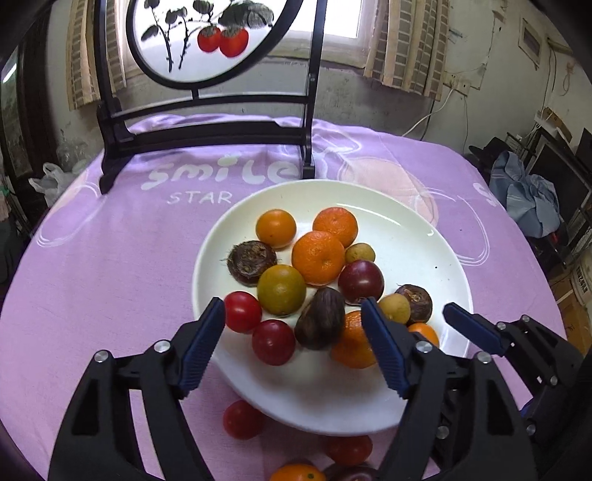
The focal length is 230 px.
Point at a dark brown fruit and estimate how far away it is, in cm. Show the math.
Location: (320, 319)
Opposite edges: (303, 310), (343, 331)
Apparent size = sqrt((343 - 303)**2 + (331 - 310)**2) = 45 px
True size ~ 2.9 cm
Depth = focal length * true size / apparent size = 230 * 2.9 / 45 = 14.8 cm
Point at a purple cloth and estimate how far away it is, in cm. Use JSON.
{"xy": [110, 281], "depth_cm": 18.0}
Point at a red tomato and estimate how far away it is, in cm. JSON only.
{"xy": [242, 419], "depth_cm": 11.0}
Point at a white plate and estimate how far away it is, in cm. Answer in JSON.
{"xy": [418, 236], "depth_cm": 23.4}
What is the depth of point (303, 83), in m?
0.756
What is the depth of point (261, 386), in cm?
12.8
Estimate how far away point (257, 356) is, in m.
0.146
